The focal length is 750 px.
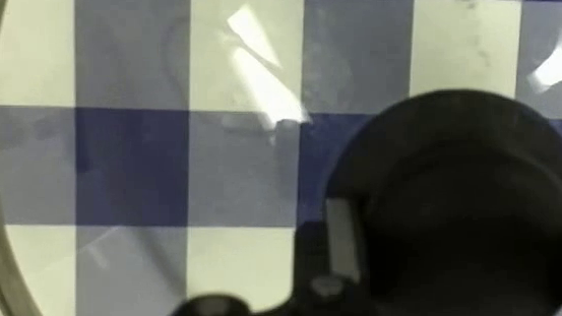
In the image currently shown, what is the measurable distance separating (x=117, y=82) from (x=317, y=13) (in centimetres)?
7.7

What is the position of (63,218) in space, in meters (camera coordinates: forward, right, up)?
(0.282, -0.081, -0.023)

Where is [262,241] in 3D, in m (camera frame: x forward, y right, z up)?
(0.285, -0.007, -0.032)

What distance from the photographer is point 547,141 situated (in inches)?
6.49

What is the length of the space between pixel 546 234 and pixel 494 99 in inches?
1.47

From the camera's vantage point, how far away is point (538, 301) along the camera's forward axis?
0.15 metres

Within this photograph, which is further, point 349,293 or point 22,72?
point 22,72

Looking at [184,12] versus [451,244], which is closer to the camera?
[451,244]

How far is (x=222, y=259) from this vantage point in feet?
0.94

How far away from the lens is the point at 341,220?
0.15m

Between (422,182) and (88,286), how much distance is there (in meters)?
0.17

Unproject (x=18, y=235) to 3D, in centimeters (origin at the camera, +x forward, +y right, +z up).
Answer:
(28.3, -9.7, -2.9)

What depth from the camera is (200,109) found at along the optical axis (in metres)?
0.28

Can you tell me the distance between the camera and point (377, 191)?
0.16m

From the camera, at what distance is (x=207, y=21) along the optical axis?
272 millimetres

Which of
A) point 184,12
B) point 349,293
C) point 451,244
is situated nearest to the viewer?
point 349,293

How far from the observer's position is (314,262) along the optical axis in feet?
0.46

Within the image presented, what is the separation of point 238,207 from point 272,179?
0.056 feet

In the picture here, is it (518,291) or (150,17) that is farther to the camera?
(150,17)

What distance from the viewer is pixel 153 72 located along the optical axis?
0.28 meters

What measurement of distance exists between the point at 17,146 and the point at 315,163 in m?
0.11

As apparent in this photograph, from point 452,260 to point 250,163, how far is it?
5.43 inches

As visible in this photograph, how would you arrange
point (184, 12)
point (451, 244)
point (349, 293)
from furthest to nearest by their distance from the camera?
point (184, 12)
point (451, 244)
point (349, 293)
